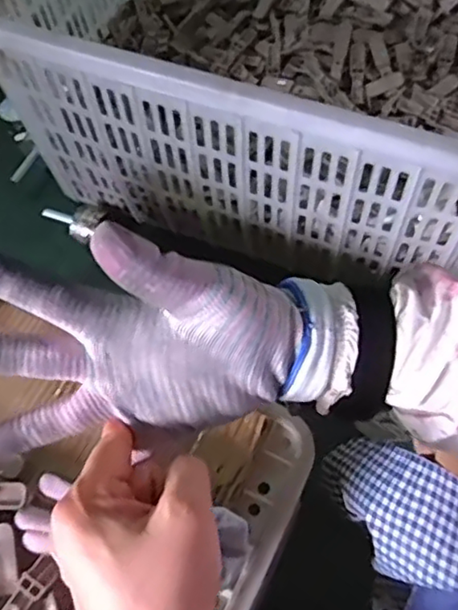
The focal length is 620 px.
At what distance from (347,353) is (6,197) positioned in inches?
33.66

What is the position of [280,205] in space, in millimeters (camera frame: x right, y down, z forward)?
(64, -124, 766)

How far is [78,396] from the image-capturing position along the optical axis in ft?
1.066

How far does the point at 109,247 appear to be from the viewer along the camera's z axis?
26.5 cm

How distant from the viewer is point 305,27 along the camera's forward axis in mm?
958

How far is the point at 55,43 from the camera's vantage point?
2.048 feet

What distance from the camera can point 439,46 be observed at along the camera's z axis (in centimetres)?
89.3

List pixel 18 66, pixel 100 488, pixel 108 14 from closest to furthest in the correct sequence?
pixel 100 488
pixel 18 66
pixel 108 14

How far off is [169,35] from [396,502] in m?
0.850

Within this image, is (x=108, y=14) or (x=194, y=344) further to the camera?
(x=108, y=14)

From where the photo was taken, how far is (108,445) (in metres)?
0.316

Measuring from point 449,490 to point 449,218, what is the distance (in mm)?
335

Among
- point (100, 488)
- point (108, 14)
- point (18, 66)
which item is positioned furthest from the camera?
point (108, 14)

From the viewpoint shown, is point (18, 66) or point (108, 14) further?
point (108, 14)

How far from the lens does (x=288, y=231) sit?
31.99 inches

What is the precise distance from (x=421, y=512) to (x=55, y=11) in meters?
0.844

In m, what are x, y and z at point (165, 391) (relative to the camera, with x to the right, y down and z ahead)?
(-0.033, 0.045, 0.323)

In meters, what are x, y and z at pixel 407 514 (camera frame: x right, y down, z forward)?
(0.140, 0.164, 0.479)

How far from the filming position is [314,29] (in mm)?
944

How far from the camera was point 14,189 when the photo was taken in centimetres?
104.0

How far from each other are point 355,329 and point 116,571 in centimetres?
16.5

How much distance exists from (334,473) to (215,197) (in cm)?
40.2
